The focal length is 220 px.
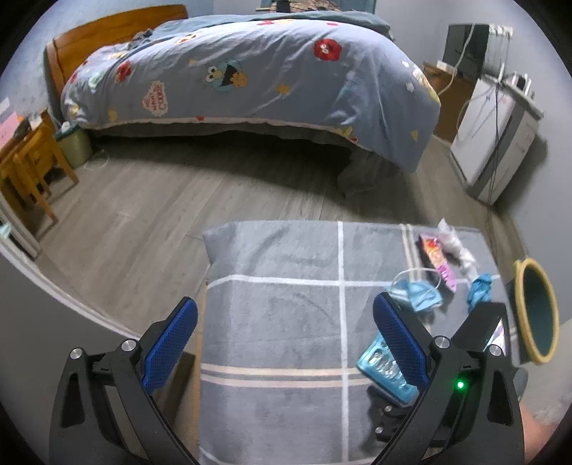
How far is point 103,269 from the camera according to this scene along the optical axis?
0.505 meters

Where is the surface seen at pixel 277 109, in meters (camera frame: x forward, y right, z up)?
(0.577, -0.026, 0.376)

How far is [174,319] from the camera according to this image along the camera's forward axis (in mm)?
85

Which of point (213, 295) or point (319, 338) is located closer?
point (319, 338)

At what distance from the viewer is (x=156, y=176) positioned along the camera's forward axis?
75.5cm

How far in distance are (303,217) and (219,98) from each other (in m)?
0.482

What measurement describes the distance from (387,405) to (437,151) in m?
1.378

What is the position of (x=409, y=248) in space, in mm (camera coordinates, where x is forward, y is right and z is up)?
(321, 203, -20)

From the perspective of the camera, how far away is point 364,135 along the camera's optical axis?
0.523m

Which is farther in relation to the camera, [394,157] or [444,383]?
[394,157]

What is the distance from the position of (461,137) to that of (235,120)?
118.5 cm

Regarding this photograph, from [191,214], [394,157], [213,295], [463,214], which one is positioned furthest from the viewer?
[463,214]

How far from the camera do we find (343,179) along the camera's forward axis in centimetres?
71.6

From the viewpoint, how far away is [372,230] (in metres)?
0.338

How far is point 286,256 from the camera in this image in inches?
11.95

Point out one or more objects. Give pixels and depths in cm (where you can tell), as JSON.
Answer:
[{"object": "yellow-rimmed bin", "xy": [536, 311]}, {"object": "blue quilt", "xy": [250, 72], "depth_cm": 51.7}, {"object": "green basket", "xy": [73, 142]}, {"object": "white appliance", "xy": [497, 142]}, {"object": "blister pack", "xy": [382, 368], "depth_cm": 20.8}]

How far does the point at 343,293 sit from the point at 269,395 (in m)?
0.160

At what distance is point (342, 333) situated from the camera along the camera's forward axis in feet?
0.804
